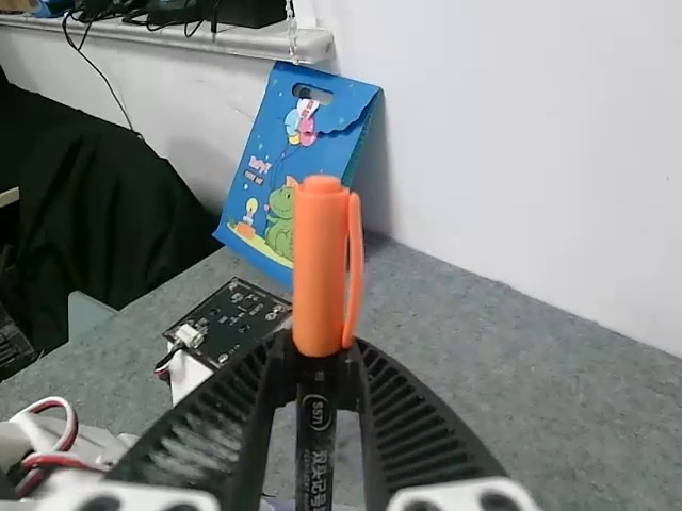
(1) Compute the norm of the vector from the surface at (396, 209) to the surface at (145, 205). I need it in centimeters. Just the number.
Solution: 47.3
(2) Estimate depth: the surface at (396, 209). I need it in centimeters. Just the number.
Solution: 65.5
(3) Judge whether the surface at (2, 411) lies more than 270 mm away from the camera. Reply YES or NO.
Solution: YES
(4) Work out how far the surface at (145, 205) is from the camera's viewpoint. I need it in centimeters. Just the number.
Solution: 85.5
